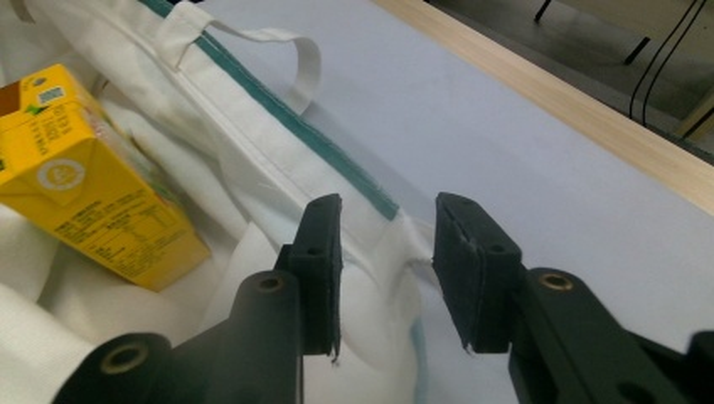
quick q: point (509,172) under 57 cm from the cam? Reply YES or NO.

YES

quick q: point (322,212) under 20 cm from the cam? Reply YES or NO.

YES

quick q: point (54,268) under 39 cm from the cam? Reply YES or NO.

YES

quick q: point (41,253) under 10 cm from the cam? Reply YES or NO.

NO

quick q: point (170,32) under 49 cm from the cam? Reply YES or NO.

YES

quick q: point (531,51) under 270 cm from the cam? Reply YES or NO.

YES

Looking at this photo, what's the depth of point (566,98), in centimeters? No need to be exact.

33

